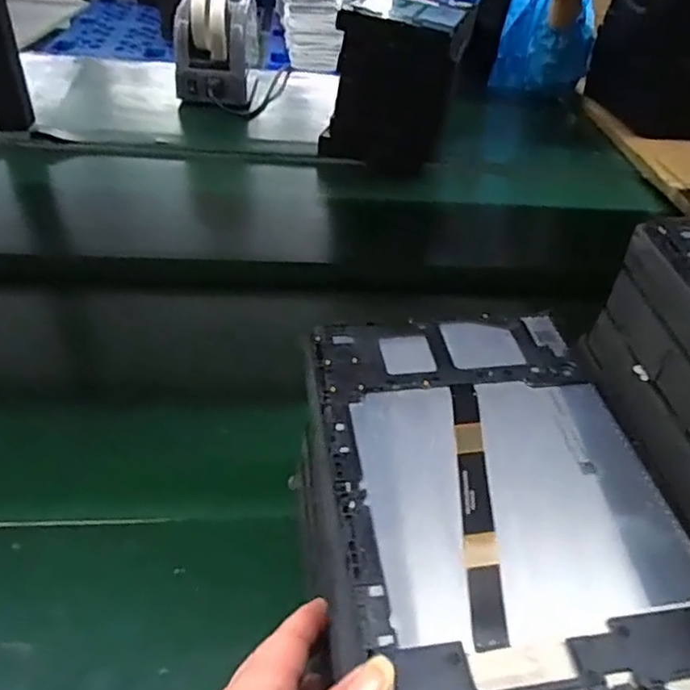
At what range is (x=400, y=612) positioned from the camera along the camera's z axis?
0.786 ft

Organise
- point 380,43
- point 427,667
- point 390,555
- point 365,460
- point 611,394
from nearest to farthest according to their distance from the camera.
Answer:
point 427,667 → point 390,555 → point 365,460 → point 611,394 → point 380,43

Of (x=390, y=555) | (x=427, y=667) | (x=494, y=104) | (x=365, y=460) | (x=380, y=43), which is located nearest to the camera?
(x=427, y=667)

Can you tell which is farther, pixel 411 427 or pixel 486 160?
pixel 486 160

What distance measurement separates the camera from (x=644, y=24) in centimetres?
102.1

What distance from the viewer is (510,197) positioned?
4.633ft

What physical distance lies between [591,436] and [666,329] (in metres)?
0.062

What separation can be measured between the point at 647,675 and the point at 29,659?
341 millimetres

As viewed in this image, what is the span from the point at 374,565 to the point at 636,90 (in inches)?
41.77

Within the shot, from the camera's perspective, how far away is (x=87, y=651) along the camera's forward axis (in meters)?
0.386

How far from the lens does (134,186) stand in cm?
109.2

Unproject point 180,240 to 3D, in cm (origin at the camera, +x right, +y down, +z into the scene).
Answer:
(-29.7, -19.0, 120.9)

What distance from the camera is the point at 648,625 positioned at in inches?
9.27

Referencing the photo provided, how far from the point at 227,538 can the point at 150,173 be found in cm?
82.8

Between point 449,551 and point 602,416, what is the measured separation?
0.119m

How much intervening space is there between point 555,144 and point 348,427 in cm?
119.6

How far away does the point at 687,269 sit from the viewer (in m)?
0.293

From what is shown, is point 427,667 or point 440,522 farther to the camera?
point 440,522

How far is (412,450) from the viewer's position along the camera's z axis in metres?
0.307

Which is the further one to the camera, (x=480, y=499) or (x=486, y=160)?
(x=486, y=160)

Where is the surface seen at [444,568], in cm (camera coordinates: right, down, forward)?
(4.0, 9.0, 25.6)

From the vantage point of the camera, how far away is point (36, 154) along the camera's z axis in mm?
933

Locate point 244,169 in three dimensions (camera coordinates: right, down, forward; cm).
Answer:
(-17.8, -31.4, 119.6)
